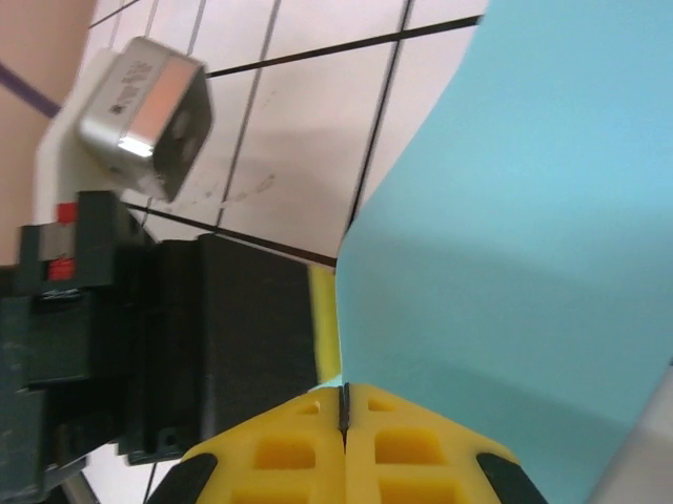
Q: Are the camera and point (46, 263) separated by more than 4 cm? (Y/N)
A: Y
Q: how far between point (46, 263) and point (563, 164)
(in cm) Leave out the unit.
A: 14.1
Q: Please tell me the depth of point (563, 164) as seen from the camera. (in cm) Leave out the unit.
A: 12.3
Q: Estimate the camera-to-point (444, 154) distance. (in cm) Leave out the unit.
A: 15.1
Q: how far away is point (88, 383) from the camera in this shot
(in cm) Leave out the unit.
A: 10.0
